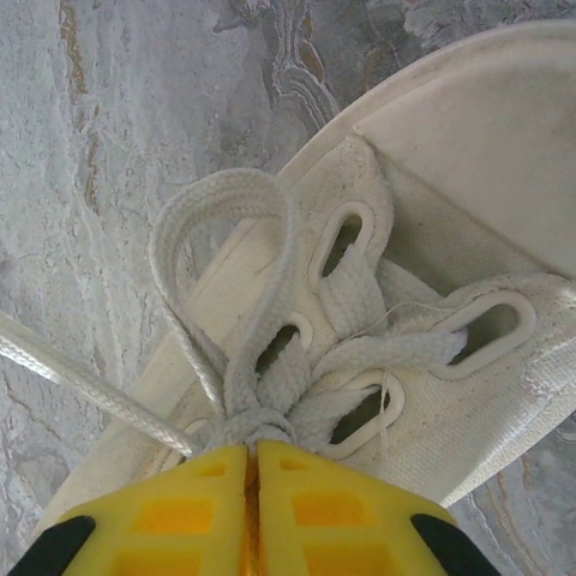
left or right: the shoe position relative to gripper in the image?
right
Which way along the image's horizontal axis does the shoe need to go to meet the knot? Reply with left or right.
left
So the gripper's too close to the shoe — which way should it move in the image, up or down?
down
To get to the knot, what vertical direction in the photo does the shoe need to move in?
down
